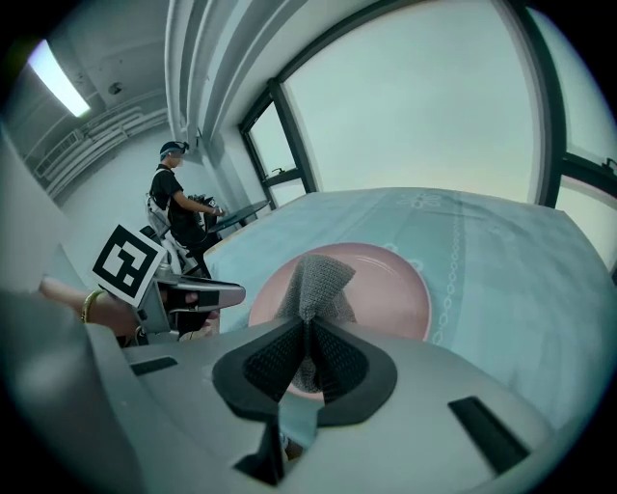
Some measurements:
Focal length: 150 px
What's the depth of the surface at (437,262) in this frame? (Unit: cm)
20.1 centimetres
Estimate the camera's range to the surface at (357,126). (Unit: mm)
752 millimetres
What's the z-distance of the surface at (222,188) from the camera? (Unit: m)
2.323 metres
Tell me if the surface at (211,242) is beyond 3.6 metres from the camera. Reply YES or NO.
NO
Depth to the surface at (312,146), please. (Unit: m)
1.113 metres
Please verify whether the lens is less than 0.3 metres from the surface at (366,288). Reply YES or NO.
YES
